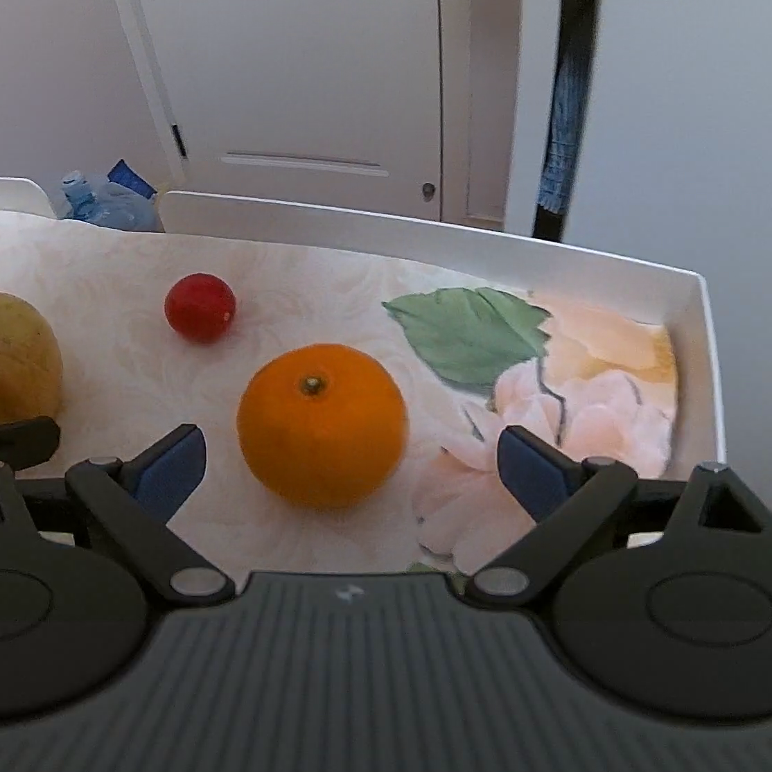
Measuring how far the orange at (323, 414) is from the red fruit at (200, 307), with the tape's end hooked on the red fruit at (200, 307), which way does the tape run across the photo: left or right? Right.
Does `assert z(the blue plastic bottle at (116, 207)) <= z(the red fruit at (200, 307))` pass, with z the distance along the camera's optical axis? No.
Would nudging the camera leftward bring the red fruit at (200, 307) closer to the middle of the view? Yes.
After a quarter turn counterclockwise, is the orange at (323, 414) below or above the blue plastic bottle at (116, 207)? Above.
